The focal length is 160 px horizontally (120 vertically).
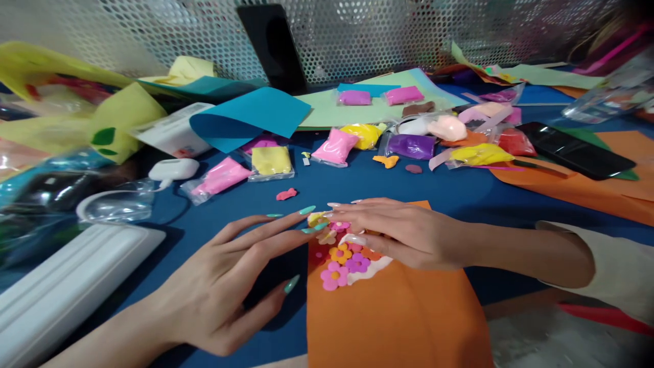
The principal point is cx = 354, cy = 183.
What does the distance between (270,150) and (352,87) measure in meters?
0.294

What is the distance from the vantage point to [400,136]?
0.256 meters

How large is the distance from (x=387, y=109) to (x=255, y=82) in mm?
267

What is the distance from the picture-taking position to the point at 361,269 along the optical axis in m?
0.158

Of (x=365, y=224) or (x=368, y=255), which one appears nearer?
(x=365, y=224)

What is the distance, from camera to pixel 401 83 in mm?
379

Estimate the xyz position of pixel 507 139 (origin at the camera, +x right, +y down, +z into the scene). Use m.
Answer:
(0.239, -0.092, 0.254)

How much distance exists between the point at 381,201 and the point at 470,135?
0.696 feet

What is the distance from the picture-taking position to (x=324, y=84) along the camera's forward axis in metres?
0.414

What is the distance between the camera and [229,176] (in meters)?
0.229

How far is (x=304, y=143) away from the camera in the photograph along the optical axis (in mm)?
279

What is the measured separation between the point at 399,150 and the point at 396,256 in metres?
0.193

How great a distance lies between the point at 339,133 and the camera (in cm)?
23.4

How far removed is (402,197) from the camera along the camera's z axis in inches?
8.11

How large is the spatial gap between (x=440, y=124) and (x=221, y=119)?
1.037 ft

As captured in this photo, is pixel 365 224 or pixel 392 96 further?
pixel 392 96

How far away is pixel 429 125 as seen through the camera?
255 millimetres

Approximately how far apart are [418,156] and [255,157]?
24.4 centimetres

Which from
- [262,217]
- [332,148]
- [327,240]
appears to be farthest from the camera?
[332,148]

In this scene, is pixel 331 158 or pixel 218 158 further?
pixel 218 158

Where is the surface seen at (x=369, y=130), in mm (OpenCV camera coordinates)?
(24, -109, 250)

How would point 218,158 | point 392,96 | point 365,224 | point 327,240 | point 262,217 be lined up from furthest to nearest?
point 392,96 > point 218,158 > point 327,240 > point 262,217 > point 365,224

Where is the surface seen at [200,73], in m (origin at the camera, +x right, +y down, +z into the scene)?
(-0.297, -0.283, 0.316)
